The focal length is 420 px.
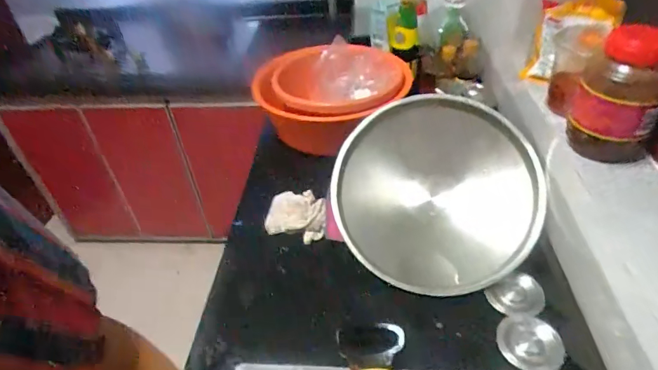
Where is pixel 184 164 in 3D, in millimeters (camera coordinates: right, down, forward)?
(-474, -66, 1378)

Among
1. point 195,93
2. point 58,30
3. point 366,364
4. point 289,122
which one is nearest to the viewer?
point 366,364

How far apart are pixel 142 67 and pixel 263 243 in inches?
34.16

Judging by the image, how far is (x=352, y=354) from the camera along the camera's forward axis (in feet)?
1.90

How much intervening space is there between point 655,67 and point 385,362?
1.601 ft

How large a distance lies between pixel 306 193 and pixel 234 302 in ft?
0.79

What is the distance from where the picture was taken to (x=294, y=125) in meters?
0.92

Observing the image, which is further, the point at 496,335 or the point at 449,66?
the point at 449,66

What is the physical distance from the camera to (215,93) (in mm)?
1262

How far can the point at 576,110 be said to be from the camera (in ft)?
2.02

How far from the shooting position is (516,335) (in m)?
0.59

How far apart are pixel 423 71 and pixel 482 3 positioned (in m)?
0.22

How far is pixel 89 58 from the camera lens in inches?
54.52

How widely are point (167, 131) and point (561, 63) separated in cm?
112.3

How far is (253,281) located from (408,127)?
15.32 inches

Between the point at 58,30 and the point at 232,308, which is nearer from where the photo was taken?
the point at 232,308

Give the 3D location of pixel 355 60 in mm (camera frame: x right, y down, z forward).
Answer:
(65, -306, 1030)

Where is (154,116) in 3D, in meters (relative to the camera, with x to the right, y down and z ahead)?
(-0.570, -0.225, 1.370)

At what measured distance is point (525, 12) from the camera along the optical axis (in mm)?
873

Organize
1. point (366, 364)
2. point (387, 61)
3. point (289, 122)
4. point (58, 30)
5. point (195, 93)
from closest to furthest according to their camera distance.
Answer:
point (366, 364), point (289, 122), point (387, 61), point (195, 93), point (58, 30)

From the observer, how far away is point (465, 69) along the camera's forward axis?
1039 millimetres

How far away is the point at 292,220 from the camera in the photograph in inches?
30.15

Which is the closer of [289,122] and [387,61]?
[289,122]
